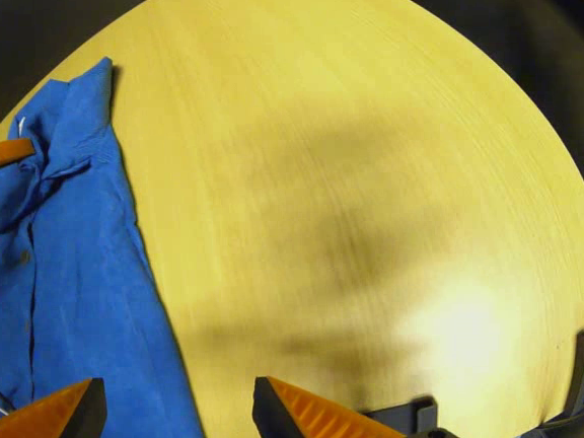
### As seen in the photo, which lies farther from the camera: the jacket at pixel (68, 276) or the table at pixel (347, 215)?
A) the table B) the jacket
B

### Please tell me whether point (61, 245) or point (203, 405) is farther from the camera.
A) point (61, 245) B) point (203, 405)
A

### Which is further into the scene, point (370, 373) or point (376, 122)?
A) point (376, 122) B) point (370, 373)
A

### Which one is closer to the lens, point (388, 217) or point (62, 335), in this image?
A) point (62, 335) B) point (388, 217)
B

### Work out how far point (132, 270) is from the camera's viewpoint.
A) 16.7 centimetres B) 26.7 centimetres C) 42.7 centimetres D) 68.3 centimetres
B

### How far would I have to move to get from point (203, 405) to point (388, 217) in a straight line?
A) 33.3 centimetres B) 21.8 centimetres
B

### I want to know how far the table at pixel (347, 215) is from the jacket at pixel (68, 276).
A) 16.2 centimetres B) 29.7 centimetres
B

